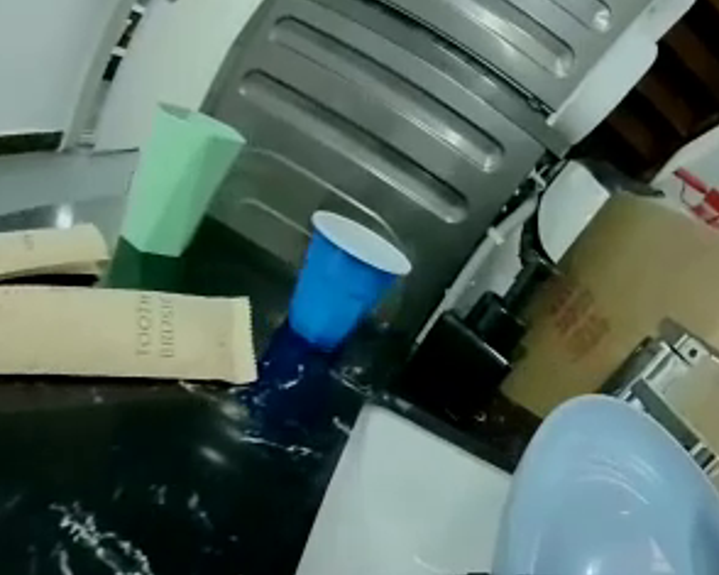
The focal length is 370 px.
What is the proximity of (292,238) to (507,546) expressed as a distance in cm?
60.0

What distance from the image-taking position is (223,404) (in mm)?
185

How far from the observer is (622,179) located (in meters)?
1.003

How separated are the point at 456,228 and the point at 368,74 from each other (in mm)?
262

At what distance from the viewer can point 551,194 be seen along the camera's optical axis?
118.1 cm

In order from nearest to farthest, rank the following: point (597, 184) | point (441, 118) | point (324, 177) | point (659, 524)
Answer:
point (659, 524) → point (441, 118) → point (324, 177) → point (597, 184)

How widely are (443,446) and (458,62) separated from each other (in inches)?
20.48

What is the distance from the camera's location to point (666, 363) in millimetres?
245

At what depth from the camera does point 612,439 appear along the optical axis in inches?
5.02

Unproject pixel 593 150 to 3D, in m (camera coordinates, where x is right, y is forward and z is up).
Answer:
(1.279, 1.921, 0.889)

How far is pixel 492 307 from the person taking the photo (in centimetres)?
26.1

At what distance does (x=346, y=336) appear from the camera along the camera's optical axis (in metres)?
0.281

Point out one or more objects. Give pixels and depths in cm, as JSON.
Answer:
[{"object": "plate", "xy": [612, 512], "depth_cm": 11.1}]

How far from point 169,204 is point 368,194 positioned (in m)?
0.369

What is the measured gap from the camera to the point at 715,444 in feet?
0.942

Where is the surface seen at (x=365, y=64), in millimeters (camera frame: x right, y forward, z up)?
(-7, 549, 326)

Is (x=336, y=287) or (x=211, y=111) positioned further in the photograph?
(x=211, y=111)

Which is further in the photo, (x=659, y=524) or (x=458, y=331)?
(x=458, y=331)
